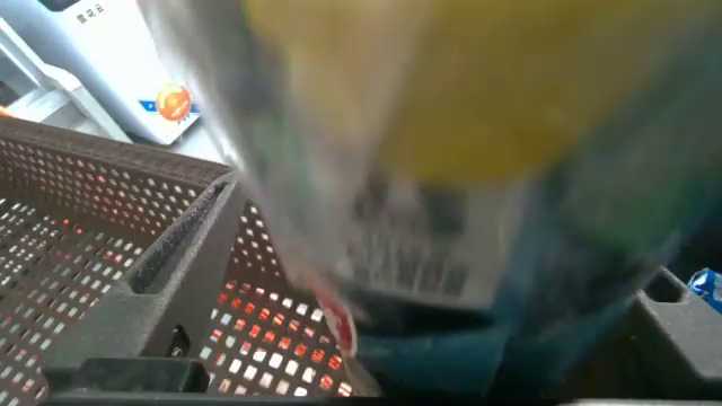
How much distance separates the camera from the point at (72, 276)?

~272 mm

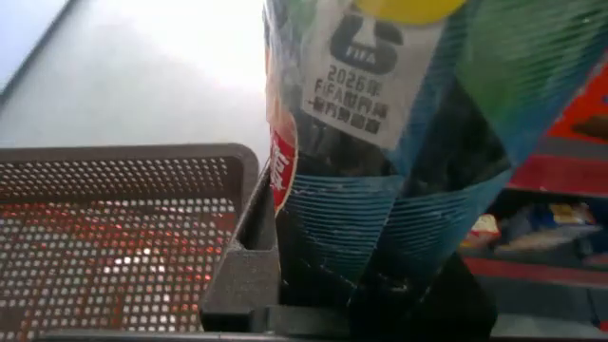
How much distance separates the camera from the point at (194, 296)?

~351 mm

